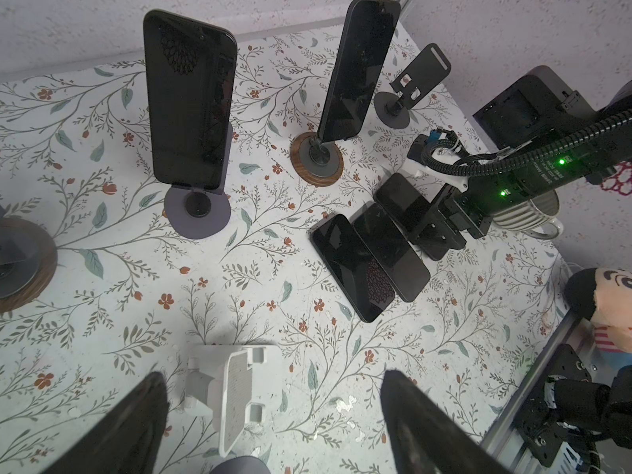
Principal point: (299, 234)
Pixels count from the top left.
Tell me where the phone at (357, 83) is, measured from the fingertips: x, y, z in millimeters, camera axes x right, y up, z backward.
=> (99, 227, -235)
